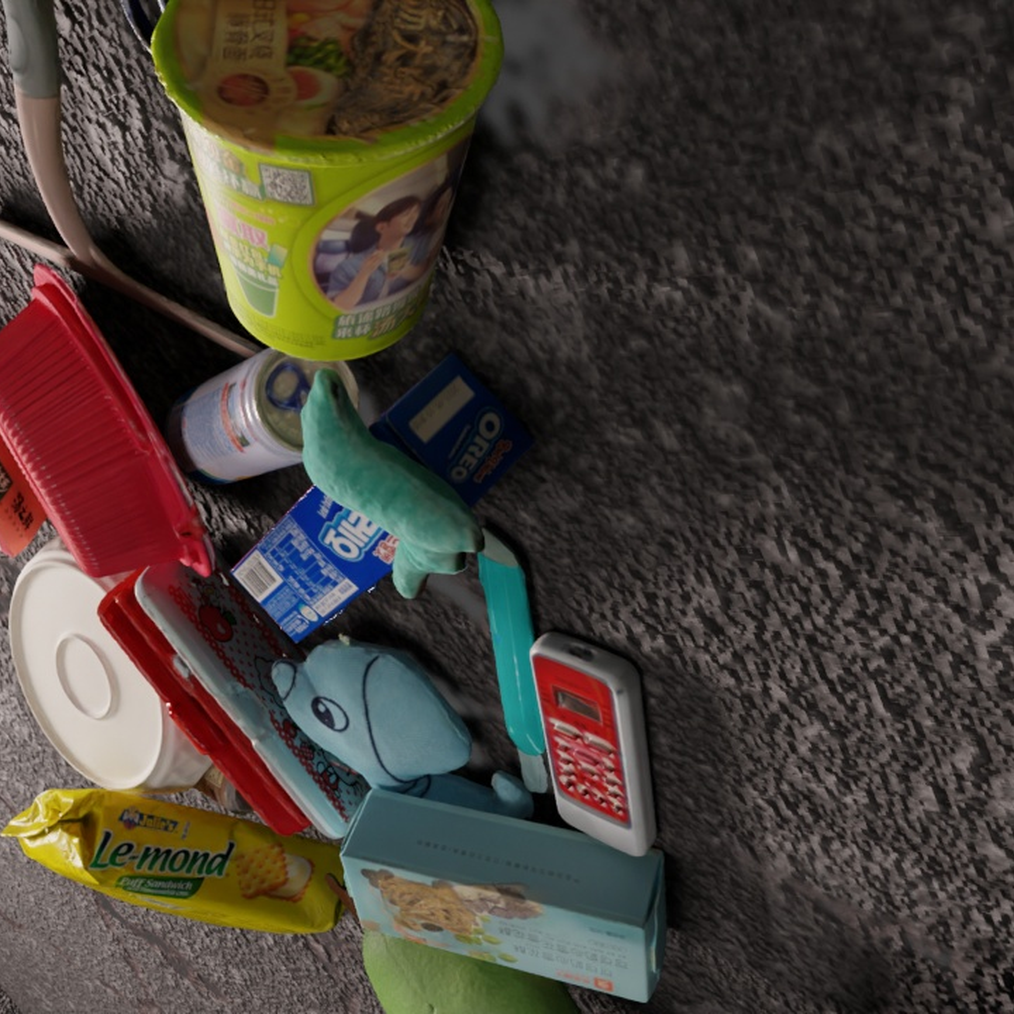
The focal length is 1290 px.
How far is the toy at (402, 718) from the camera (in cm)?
74.1
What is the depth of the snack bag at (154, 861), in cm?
95.9
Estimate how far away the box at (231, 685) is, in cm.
79.1
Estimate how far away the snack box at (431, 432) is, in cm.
61.5
